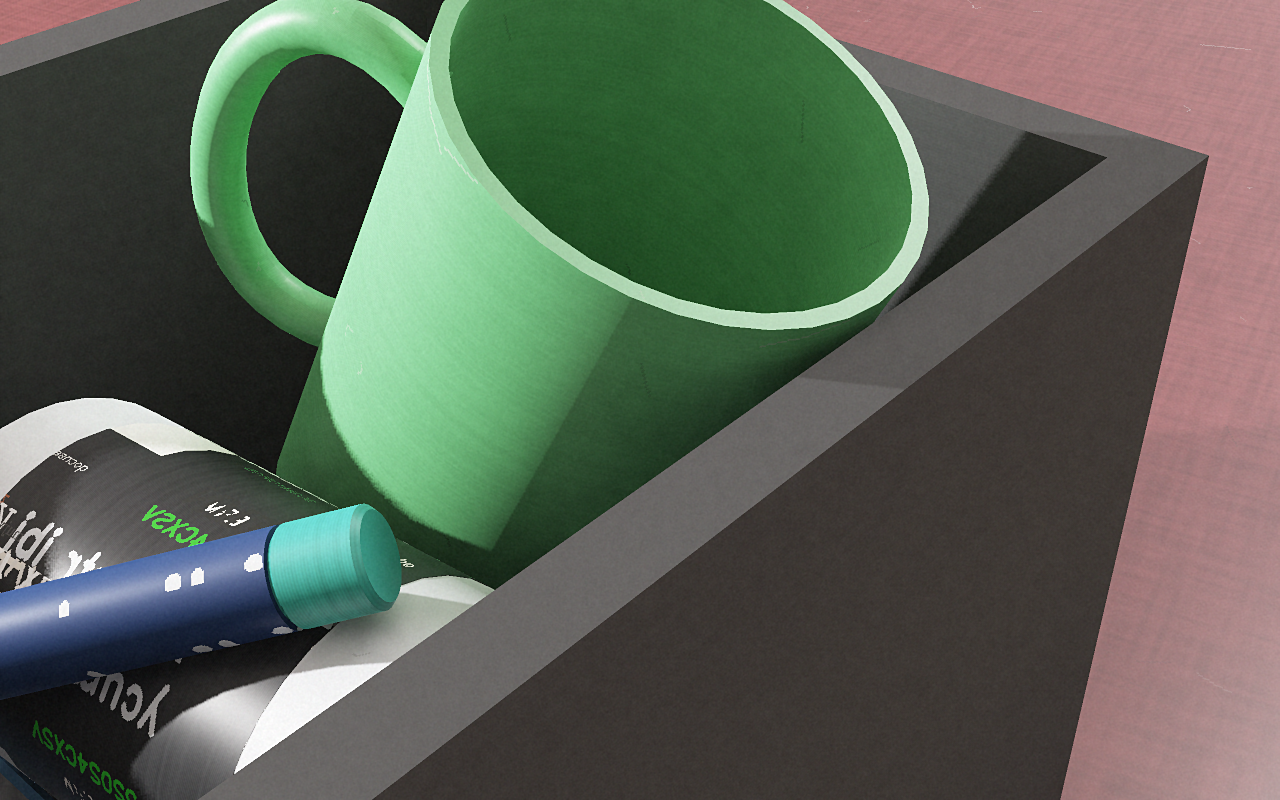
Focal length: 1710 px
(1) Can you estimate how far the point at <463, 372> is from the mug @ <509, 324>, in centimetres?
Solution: 1.5
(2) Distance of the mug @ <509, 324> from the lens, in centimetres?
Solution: 24.9
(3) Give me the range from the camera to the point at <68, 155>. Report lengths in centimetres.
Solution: 34.2
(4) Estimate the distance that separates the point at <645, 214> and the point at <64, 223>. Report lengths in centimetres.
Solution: 11.9
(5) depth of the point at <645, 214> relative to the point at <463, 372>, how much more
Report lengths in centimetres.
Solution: 7.1
